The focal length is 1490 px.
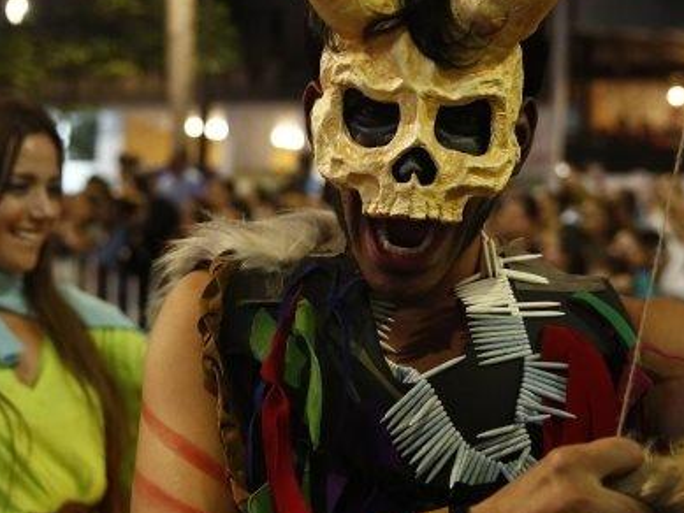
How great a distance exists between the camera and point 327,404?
6.95 ft

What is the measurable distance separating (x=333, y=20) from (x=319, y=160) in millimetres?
207

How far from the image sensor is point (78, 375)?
3776 mm

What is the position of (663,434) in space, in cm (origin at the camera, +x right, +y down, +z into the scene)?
(49, 27, 225)

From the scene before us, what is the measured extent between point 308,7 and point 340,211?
1.15 ft

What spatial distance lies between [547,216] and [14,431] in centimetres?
771

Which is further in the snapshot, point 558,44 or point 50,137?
point 558,44

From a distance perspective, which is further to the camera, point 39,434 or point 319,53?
point 39,434

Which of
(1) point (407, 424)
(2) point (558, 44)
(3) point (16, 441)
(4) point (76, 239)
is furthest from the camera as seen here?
(2) point (558, 44)

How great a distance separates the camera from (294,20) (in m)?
30.4

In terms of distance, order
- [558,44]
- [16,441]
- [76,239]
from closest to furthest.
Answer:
[16,441]
[76,239]
[558,44]

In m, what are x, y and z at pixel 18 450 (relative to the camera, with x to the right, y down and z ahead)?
(-0.75, 0.45, 3.55)

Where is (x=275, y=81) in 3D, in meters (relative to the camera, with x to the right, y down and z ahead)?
(-1.43, -3.74, 31.90)

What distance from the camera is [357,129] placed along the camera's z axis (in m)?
2.15

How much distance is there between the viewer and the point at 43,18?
20.3m

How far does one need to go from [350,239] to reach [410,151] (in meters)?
0.18

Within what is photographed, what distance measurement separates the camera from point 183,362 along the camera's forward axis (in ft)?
7.24

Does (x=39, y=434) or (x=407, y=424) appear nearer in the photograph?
(x=407, y=424)

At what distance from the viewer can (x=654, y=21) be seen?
23050mm

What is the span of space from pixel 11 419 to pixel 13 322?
34 centimetres

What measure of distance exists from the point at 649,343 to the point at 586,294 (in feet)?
0.41

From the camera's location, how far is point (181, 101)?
15878 millimetres

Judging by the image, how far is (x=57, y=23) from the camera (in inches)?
791
